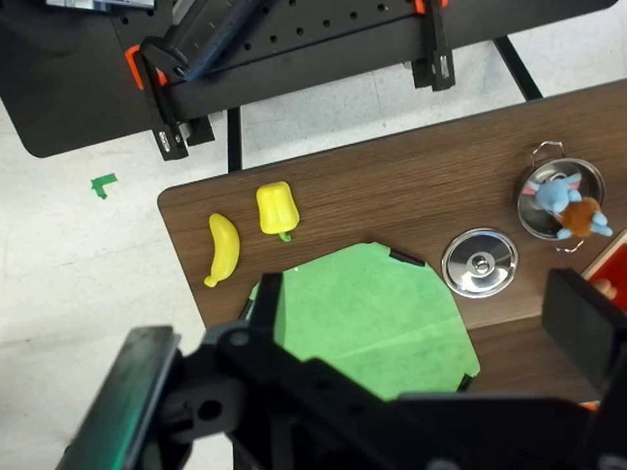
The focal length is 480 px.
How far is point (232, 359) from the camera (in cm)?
10.6
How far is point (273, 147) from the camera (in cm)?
125.1
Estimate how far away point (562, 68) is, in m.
1.231
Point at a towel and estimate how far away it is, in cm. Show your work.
Pixel: (368, 313)
Opposite edges: (283, 273), (479, 367)
Span in the image = √((479 - 283)² + (367 - 273)²) = 217 px
Actual span ≈ 29.3 cm
Depth = focal length · actual span / span in the image = 480 · 29.3 / 217 = 64.8 cm
